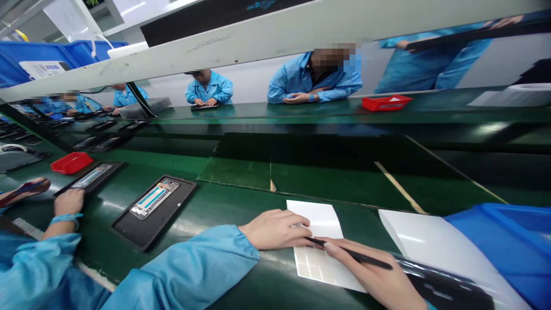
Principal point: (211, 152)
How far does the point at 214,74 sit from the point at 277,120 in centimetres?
77.3

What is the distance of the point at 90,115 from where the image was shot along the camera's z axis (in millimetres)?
1798

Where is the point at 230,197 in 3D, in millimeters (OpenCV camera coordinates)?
(57, 182, 412)

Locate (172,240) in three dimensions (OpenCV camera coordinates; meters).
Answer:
(-0.098, 0.298, 0.346)

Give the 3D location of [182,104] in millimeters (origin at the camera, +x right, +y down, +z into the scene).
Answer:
(-343, -744, 1610)

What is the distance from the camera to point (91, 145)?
0.965 m

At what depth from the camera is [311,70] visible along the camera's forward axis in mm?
840

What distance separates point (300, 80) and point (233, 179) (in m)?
0.990

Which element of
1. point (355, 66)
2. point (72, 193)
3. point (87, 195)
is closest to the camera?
point (72, 193)

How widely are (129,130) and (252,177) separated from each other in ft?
3.567

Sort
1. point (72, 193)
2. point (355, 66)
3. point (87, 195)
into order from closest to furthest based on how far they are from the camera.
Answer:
point (72, 193) → point (87, 195) → point (355, 66)

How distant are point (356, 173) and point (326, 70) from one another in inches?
36.19

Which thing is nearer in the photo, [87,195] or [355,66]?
[87,195]

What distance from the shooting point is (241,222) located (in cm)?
35.2

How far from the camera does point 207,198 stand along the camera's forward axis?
1.394ft

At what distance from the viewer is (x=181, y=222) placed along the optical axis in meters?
0.381

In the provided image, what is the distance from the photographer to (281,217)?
28.5cm

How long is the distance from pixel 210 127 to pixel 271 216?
139.5 centimetres

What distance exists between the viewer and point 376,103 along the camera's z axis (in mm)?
701

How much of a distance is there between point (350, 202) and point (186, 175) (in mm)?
478

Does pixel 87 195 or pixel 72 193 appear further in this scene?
pixel 87 195

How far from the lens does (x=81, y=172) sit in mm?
668
